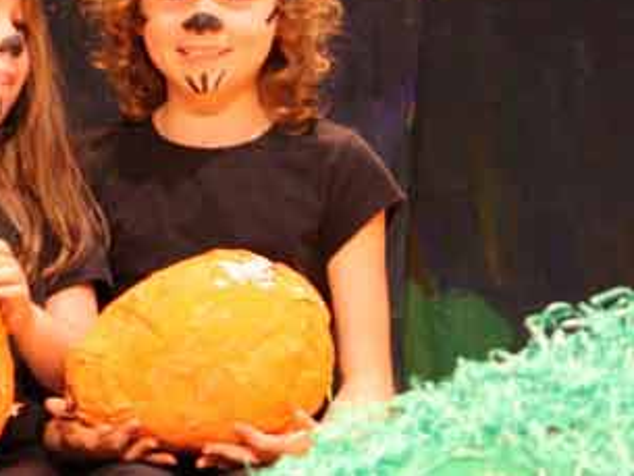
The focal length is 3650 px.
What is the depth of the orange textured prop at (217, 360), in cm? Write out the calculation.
Edges: (69, 358), (335, 358)
Real span ≈ 32.6 cm
Span in the image = 335 - 69 = 266 px
Distance from the camera = focal length · real span / span in the image = 3650 · 32.6 / 266 = 447.3 cm
